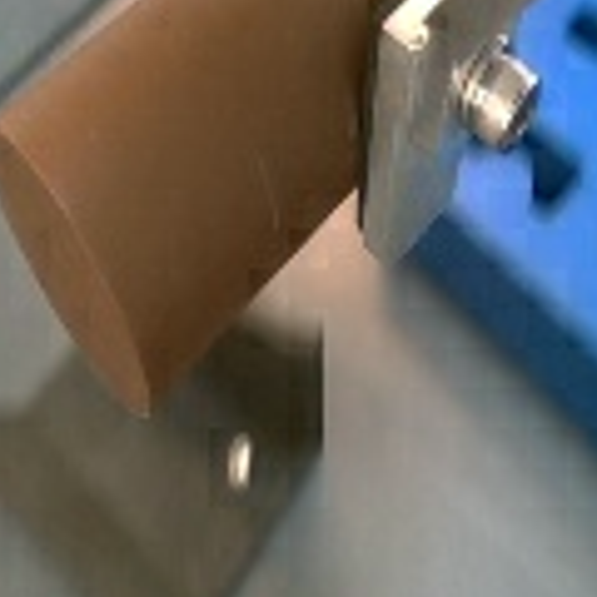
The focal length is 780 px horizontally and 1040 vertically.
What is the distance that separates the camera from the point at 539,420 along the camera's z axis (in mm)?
359

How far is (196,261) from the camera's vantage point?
0.107m

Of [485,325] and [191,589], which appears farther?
[485,325]

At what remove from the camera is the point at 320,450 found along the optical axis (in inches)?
13.87

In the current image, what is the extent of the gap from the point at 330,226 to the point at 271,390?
9.4 centimetres

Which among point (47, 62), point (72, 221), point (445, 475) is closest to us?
point (72, 221)

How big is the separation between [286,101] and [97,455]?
0.869 ft

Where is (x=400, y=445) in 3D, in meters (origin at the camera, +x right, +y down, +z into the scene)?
(0.046, 0.050, 0.356)

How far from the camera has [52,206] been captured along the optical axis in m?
0.101

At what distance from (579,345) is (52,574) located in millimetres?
235

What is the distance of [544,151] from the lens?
14.63 inches

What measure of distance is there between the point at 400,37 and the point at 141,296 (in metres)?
0.044

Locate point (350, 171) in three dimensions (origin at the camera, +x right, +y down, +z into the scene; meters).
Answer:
(0.008, -0.015, 0.124)

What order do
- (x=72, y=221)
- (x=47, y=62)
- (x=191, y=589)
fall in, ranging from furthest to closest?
(x=47, y=62), (x=191, y=589), (x=72, y=221)

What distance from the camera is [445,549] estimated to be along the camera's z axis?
335mm

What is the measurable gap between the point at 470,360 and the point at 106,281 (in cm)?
29.5

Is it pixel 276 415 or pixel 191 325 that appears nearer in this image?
pixel 191 325

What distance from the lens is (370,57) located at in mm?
114

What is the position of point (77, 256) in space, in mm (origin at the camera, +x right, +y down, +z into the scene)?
(-30, -4, 103)

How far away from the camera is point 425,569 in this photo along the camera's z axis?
332mm

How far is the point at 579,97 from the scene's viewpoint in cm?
37.7

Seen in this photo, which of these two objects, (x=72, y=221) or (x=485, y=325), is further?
(x=485, y=325)
